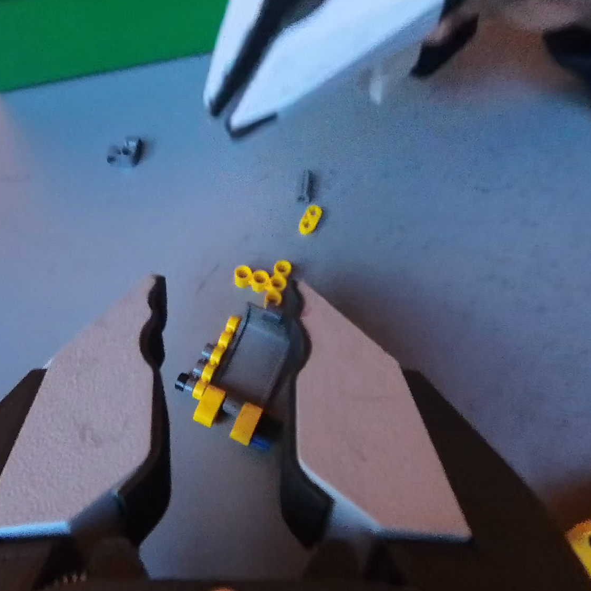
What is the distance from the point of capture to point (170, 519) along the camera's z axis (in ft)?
0.483

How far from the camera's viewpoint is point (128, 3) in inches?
8.35

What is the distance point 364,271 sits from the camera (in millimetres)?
208

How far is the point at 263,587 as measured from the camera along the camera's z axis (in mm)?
50

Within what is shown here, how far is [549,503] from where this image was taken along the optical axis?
0.174 meters

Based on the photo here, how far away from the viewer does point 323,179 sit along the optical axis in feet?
0.750

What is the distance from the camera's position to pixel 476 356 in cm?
19.7

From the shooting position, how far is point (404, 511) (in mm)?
67

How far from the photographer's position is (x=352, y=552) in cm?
5.9
